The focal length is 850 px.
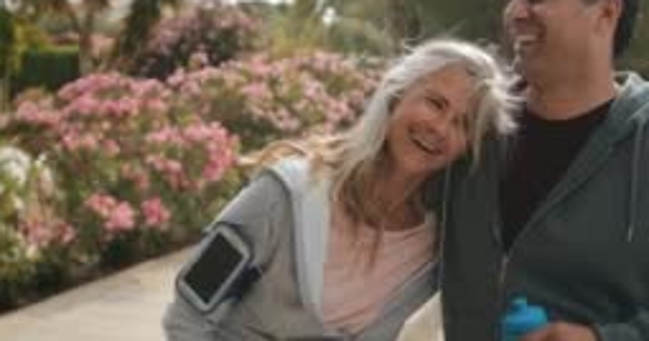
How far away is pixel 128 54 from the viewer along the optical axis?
1675cm

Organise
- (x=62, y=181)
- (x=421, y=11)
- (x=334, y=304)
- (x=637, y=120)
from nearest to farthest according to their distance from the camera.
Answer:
(x=637, y=120) → (x=334, y=304) → (x=62, y=181) → (x=421, y=11)

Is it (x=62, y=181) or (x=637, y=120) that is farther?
(x=62, y=181)

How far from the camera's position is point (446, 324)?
193 cm

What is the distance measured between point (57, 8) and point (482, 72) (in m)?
15.4

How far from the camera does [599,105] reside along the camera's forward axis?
186 cm

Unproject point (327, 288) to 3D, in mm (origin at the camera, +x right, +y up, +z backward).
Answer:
(4, -272, -1996)

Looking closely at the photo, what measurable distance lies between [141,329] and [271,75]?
6685mm

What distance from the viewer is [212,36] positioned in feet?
60.7

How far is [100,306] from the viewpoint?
20.8 feet

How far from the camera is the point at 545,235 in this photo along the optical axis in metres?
1.70

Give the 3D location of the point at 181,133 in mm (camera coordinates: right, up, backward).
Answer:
(-1457, 382, -8553)

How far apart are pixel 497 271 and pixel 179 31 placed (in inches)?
695

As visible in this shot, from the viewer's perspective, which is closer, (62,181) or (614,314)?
(614,314)

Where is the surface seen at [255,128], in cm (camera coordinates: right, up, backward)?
(-95, 58, -1153)

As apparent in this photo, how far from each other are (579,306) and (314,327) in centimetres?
59

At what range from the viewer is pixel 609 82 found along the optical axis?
73.3 inches

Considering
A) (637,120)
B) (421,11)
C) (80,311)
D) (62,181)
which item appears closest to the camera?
(637,120)

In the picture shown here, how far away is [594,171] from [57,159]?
6.63 metres

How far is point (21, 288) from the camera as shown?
6765 mm

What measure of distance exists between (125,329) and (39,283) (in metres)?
1.63

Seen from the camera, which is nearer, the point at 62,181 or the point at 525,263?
the point at 525,263

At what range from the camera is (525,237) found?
5.66ft
